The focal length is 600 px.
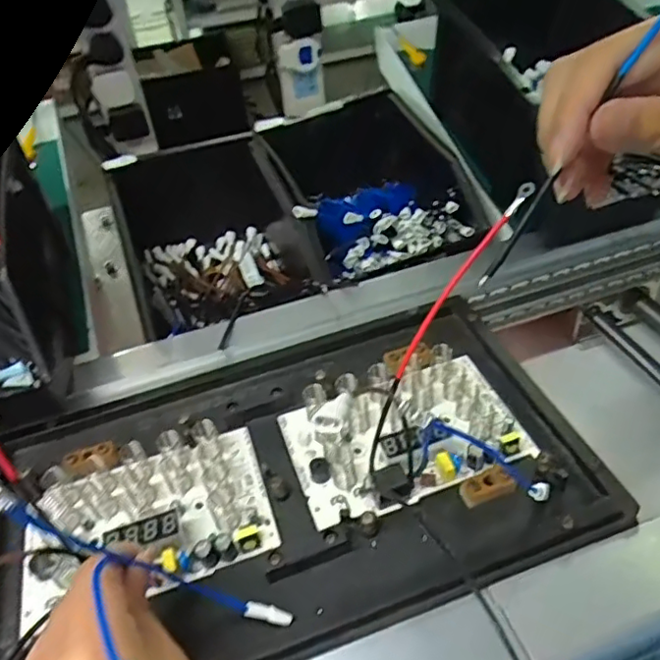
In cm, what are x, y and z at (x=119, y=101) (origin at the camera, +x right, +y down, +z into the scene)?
(-25.1, -27.2, 71.4)

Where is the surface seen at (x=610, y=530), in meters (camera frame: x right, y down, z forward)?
(0.145, 0.104, 0.309)

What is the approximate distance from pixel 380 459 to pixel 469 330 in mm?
125

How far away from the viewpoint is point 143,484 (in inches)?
13.95

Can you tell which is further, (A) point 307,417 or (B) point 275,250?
(B) point 275,250

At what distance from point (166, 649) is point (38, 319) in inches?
11.57

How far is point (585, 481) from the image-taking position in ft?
1.073

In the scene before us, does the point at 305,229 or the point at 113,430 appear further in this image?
the point at 305,229

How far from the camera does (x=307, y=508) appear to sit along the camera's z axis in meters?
0.339

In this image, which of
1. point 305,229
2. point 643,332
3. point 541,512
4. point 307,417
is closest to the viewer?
point 541,512

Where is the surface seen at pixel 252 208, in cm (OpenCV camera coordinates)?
(-8.4, -13.2, 65.1)

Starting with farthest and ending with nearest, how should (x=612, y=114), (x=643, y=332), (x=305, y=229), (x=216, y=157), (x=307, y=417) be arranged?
(x=216, y=157) → (x=643, y=332) → (x=305, y=229) → (x=307, y=417) → (x=612, y=114)

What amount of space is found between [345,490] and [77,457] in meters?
0.166

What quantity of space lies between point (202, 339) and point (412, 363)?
0.155 meters

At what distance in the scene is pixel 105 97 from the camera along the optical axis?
0.709 meters

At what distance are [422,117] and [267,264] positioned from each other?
216 mm

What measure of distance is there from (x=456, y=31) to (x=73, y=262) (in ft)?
1.222

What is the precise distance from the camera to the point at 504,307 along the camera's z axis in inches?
18.89

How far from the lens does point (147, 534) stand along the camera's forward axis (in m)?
0.317

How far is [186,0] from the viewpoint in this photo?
257.1cm

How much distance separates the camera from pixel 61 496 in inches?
13.61

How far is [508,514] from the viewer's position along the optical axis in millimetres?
318
